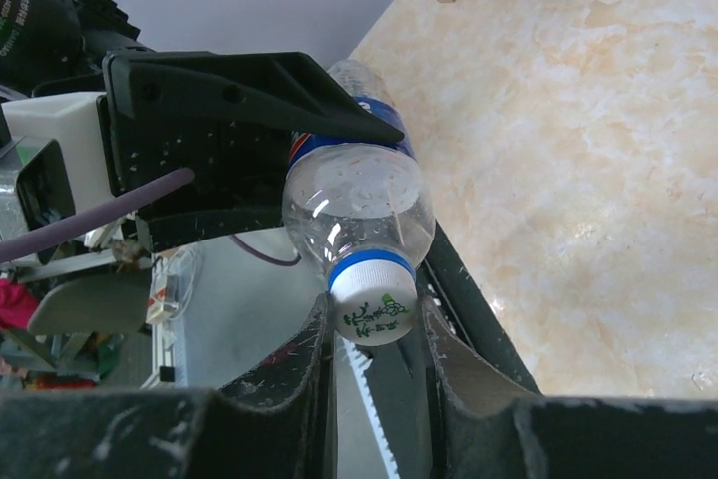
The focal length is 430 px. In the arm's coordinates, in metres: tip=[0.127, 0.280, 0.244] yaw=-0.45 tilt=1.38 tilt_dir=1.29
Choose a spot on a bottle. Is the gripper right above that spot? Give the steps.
Bottle: at (359, 214)
Going straight down, the gripper lands at: (593, 377)
Error right in the picture: about -0.013 m
Error up in the picture: about 0.039 m
Picture right, in the arm's axes = (cos(yaw), sin(yaw)) = (cos(-0.45), sin(-0.45)) = (0.900, -0.435)
Picture up, in the arm's axes = (-sin(yaw), cos(yaw)) = (0.435, 0.900)
Move = error right * picture right + error up * picture up = -0.013 * (0.900, -0.435) + 0.039 * (0.435, 0.900) = (0.005, 0.041) m
New position = tip + move = (0.127, 0.280) + (0.005, 0.041) = (0.132, 0.321) m
Distance to move = sqrt(0.005^2 + 0.041^2) = 0.041 m
Lined up (within 0.02 m)? 0.041 >= 0.02, so no
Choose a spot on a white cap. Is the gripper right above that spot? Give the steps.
White cap: at (373, 288)
Going straight down, the gripper lands at: (593, 377)
Error right in the picture: about 0.007 m, ignoring height (the point only appears left of the landing spot because of the viewpoint)
Error up in the picture: about 0.000 m
Picture right, in the arm's axes = (cos(yaw), sin(yaw)) = (cos(-0.45), sin(-0.45)) = (0.900, -0.435)
Picture up, in the arm's axes = (-sin(yaw), cos(yaw)) = (0.435, 0.900)
Move = error right * picture right + error up * picture up = 0.007 * (0.900, -0.435) + 0.000 * (0.435, 0.900) = (0.006, -0.003) m
New position = tip + move = (0.127, 0.280) + (0.006, -0.003) = (0.133, 0.277) m
Distance to move = sqrt(0.006^2 + (-0.003)^2) = 0.007 m
Lined up (within 0.02 m)? 0.007 < 0.02, so yes
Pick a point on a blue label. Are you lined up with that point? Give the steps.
Blue label: at (309, 142)
Going straight down, the gripper lands at: (593, 377)
Error right in the picture: about -0.047 m
Error up in the picture: about 0.091 m
Picture right, in the arm's axes = (cos(yaw), sin(yaw)) = (cos(-0.45), sin(-0.45)) = (0.900, -0.435)
Picture up, in the arm's axes = (-sin(yaw), cos(yaw)) = (0.435, 0.900)
Move = error right * picture right + error up * picture up = -0.047 * (0.900, -0.435) + 0.091 * (0.435, 0.900) = (-0.003, 0.102) m
New position = tip + move = (0.127, 0.280) + (-0.003, 0.102) = (0.124, 0.382) m
Distance to move = sqrt((-0.003)^2 + 0.102^2) = 0.102 m
Lined up (within 0.02 m)? 0.102 >= 0.02, so no
